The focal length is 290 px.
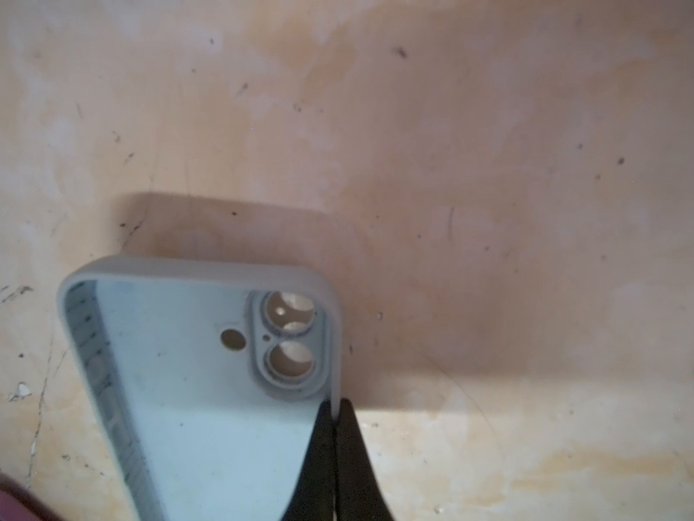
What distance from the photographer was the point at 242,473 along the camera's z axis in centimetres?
11.1

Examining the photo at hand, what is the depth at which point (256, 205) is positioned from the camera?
81mm

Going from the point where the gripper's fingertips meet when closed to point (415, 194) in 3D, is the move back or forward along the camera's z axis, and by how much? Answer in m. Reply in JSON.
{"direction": "back", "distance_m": 0.018}

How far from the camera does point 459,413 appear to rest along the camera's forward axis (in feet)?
0.326

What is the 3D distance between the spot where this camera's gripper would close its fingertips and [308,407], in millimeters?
8

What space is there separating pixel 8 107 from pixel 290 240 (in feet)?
0.288

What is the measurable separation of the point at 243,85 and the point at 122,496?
0.173m

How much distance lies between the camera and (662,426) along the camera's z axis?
0.311 feet

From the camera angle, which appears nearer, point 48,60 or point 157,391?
point 48,60

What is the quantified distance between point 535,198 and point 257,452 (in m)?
0.117

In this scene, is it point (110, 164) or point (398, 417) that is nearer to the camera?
point (110, 164)

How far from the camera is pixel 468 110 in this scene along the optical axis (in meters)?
0.070

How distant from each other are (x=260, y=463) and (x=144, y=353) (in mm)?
56

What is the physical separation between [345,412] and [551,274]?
0.068m

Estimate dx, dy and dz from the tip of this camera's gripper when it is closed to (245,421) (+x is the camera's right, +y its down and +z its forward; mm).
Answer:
(-29, 4, 5)

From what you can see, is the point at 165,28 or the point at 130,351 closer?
the point at 165,28

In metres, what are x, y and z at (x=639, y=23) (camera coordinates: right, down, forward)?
(0.060, -0.046, 0.063)

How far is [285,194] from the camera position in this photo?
8.0cm

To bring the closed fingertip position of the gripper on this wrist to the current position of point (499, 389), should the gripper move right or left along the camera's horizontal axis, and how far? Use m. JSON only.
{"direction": "right", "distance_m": 0.054}

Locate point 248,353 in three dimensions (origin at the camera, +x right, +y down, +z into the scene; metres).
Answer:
(-0.031, 0.027, 0.090)

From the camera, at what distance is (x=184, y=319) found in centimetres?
8.6

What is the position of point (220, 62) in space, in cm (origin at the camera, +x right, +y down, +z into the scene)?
(-3.2, -4.6, 7.0)

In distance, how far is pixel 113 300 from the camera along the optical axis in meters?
0.085

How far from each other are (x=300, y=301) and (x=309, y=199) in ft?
0.092

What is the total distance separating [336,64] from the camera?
0.069 metres
